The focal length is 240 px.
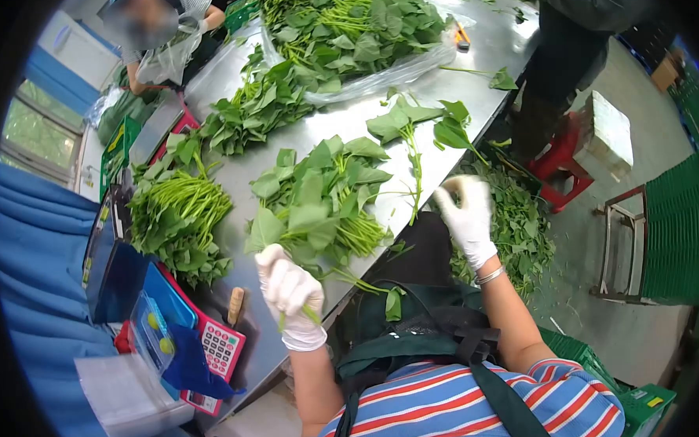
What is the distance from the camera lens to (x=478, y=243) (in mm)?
319

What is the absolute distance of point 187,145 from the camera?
53.3cm

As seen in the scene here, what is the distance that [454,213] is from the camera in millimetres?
333

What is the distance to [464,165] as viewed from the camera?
1.003 m

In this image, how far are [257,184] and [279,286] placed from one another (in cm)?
28.4

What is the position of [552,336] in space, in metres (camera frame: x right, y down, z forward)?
(0.937, 0.550, 0.716)

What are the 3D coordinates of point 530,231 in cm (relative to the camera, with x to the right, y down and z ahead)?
(79.5, 5.5, 84.1)

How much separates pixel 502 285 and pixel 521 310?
2.25 inches

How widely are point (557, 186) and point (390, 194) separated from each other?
4.237 feet

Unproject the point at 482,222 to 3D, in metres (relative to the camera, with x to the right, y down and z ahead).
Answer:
(0.201, 0.006, 0.325)

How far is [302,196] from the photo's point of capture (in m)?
0.367

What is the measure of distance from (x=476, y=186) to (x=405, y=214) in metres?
0.141

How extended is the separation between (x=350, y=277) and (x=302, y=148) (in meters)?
0.309

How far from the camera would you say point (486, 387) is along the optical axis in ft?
0.545

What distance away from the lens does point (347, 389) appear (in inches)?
9.25

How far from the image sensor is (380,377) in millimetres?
258

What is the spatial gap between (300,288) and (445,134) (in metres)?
0.391

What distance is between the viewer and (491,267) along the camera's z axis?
31.2cm
